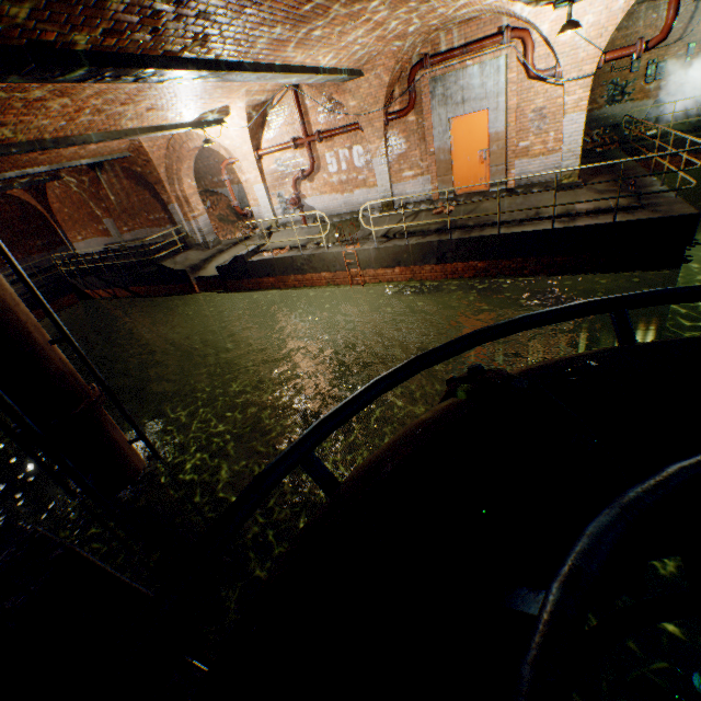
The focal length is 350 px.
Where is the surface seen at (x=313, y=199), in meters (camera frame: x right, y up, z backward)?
(-1.38, 5.68, -13.21)

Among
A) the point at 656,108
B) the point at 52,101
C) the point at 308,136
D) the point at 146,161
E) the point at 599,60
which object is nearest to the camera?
the point at 52,101

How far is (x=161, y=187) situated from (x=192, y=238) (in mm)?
2307

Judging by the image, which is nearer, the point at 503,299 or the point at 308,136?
the point at 503,299

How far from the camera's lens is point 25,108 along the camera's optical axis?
6.01 meters

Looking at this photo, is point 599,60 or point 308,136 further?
point 308,136

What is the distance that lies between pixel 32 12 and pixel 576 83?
10.6 metres

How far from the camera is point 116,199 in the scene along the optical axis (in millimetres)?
17156

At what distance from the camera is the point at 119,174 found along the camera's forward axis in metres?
16.2

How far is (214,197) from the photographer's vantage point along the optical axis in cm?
2027

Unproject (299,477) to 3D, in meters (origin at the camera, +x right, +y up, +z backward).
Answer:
(-1.58, -3.93, -10.88)

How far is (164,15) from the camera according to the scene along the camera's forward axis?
3.67m

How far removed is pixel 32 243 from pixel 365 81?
20022 mm

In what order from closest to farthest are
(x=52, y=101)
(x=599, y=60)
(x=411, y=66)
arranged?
(x=52, y=101)
(x=599, y=60)
(x=411, y=66)

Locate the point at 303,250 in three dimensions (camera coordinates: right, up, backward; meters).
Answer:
(-1.67, 3.59, -12.57)

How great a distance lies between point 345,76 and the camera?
8547 mm

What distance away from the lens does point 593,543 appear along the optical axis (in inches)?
38.9

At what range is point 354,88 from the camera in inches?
390

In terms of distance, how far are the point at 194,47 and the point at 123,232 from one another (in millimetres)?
17141

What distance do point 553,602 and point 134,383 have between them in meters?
20.7

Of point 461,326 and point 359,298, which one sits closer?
point 461,326

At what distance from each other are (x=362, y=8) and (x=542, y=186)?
707 cm

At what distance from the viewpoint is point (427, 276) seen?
10789 millimetres
